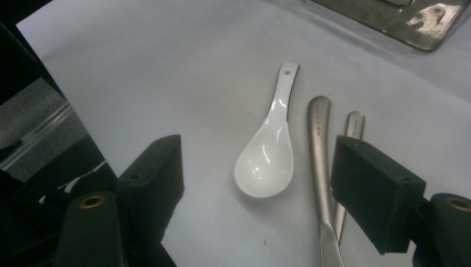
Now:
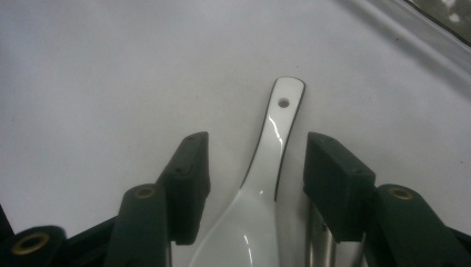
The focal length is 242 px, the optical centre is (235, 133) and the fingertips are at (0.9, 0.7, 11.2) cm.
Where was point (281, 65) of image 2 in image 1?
[284, 56]
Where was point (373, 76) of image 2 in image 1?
[340, 57]
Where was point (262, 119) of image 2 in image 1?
[275, 83]
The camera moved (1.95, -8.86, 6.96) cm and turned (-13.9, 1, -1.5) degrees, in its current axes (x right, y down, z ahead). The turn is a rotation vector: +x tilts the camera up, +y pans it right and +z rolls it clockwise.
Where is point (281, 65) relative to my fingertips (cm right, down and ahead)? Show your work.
Match in image 1: (284, 56)
Lens distortion: small
Corrected for the turn = (284, 56) rotated by (13.9, -1, 1.5) degrees = (288, -14)
Disparity in y = -14 - 65 = -79 px
Pixels from centre = -14 - 133 = -147 px
Depth = (focal length · move down - pixels from centre · move ahead) / disparity = (242 · (-8.86) - (-147) · 6.96) / (-79) = (-2144.12 - (-1023.12)) / (-79) = -1121 / (-79) = 14.2 cm
Right of the camera = (x - centre x) · depth / focal length = (281 - 235) · 14.2 / 242 = 2.7 cm
Down from the camera = (y - centre y) · depth / focal length = (65 - 133) · 14.2 / 242 = -4.0 cm
From the fingertips = (right, down, depth) - fingertips = (2.7, -4.0, 14.2) - (0.9, 0.7, 11.2) = (1.8, -4.7, 3.0) cm
Between the fingers? no
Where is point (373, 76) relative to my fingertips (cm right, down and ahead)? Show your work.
Match in image 1: (340, 57)
Lens distortion: small
Corrected for the turn = (340, 57) rotated by (13.9, -1, 1.5) degrees = (350, -10)
Disparity in y = -10 - 76 = -86 px
Pixels from centre = -10 - 133 = -143 px
Depth = (focal length · move down - pixels from centre · move ahead) / disparity = (242 · (-8.86) - (-143) · 6.96) / (-86) = (-2144.12 - (-995.28)) / (-86) = -1148.84 / (-86) = 13.4 cm
Right of the camera = (x - centre x) · depth / focal length = (373 - 235) · 13.4 / 242 = 7.6 cm
Down from the camera = (y - centre y) · depth / focal length = (76 - 133) · 13.4 / 242 = -3.2 cm
From the fingertips = (right, down, depth) - fingertips = (7.6, -3.2, 13.4) - (0.9, 0.7, 11.2) = (6.7, -3.9, 2.2) cm
Between the fingers? no
